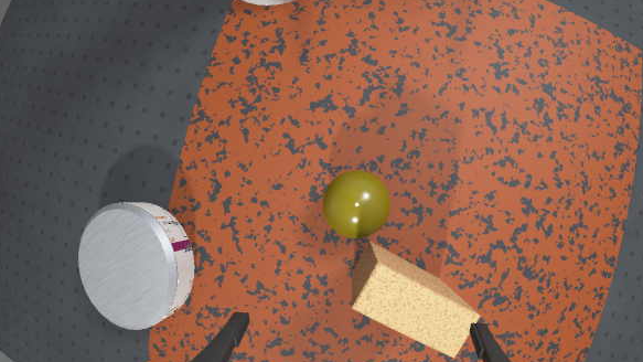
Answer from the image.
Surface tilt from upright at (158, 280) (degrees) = 90
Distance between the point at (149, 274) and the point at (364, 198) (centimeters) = 14.0
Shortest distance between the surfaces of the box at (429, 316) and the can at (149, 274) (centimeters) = 10.7
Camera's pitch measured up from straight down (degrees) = 6
